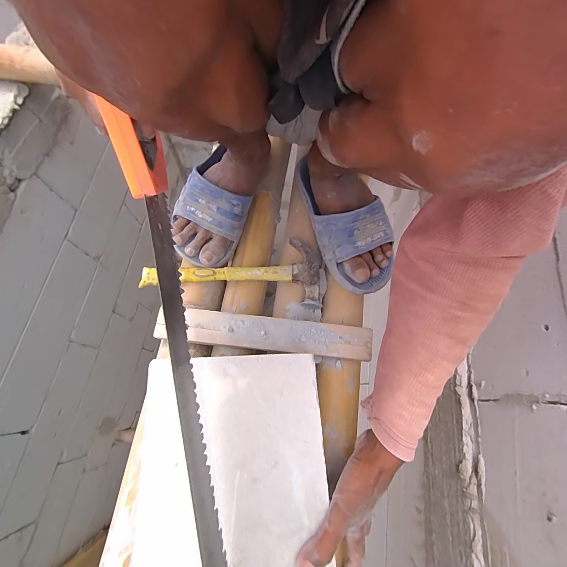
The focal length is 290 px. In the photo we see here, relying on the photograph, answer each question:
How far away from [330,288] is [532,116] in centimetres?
36.8

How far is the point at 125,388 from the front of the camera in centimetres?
147.3

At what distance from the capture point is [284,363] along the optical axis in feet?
1.16

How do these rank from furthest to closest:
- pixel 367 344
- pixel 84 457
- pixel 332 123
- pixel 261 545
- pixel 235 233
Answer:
1. pixel 84 457
2. pixel 235 233
3. pixel 367 344
4. pixel 261 545
5. pixel 332 123

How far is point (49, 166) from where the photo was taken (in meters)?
0.84

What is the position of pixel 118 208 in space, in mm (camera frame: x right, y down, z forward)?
(-653, -296, 1157)

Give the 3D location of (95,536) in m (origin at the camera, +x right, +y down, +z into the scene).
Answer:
(-0.877, 1.178, 1.364)

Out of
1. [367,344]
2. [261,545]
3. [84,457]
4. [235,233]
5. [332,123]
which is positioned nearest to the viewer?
[332,123]

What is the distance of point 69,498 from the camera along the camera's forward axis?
3.780 feet

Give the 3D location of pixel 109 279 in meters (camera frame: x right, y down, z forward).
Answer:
(-0.705, -0.015, 1.188)

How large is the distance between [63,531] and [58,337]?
81.9 cm

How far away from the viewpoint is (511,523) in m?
0.40

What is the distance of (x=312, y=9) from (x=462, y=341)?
27.7 centimetres

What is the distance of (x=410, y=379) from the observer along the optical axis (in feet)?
0.96

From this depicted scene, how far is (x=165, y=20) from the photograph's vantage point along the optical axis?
4.23 inches

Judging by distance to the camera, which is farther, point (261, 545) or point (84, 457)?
point (84, 457)

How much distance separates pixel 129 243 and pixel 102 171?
0.32 m

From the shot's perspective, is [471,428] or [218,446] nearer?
[218,446]

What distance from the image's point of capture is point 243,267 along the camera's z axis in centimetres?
45.8

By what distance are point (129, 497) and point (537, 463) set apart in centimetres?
52.3

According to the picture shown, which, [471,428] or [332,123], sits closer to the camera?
[332,123]

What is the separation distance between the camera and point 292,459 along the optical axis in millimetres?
320

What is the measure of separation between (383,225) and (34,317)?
3.293 feet
